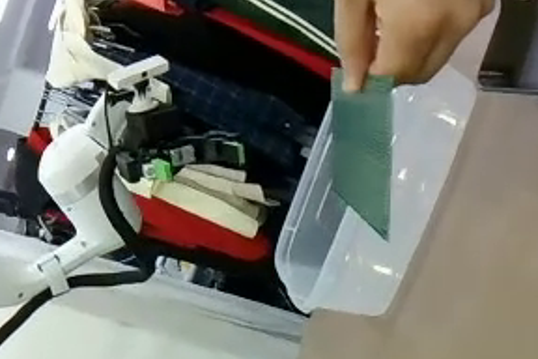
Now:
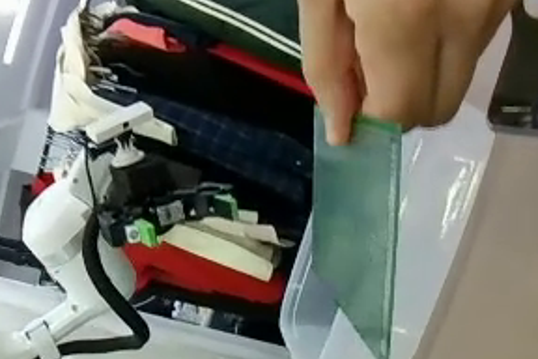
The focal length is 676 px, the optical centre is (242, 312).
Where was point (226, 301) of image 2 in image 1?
[210, 257]
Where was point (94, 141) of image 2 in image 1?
[114, 88]
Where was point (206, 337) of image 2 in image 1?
[189, 291]
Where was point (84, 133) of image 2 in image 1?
[105, 81]
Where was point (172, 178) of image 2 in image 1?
[184, 125]
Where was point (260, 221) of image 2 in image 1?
[248, 180]
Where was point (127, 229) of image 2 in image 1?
[144, 166]
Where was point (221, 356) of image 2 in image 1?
[204, 308]
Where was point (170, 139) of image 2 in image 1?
[166, 97]
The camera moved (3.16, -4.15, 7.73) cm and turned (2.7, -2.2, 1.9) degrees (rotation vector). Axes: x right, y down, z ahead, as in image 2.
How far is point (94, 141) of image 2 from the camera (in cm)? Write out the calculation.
Match in image 1: (114, 88)
Lens distortion: too large to triangulate
Estimated depth ≈ 72.3 cm
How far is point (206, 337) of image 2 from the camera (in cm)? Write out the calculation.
Match in image 1: (189, 291)
Lens distortion: small
Without the rotation = (189, 291) rotated by (-2.7, 2.2, -1.9) degrees = (215, 324)
Disparity in y = 324 - 337 = -13 px
Pixels from centre = 324 - 312 = 12 px
Depth = (focal length · move down - pixels from centre · move ahead) / disparity = (676 · (-4.15) - 12 · 7.73) / (-13) = (-2805.4 - 92.76) / (-13) = -2898.16 / (-13) = 222.9 cm
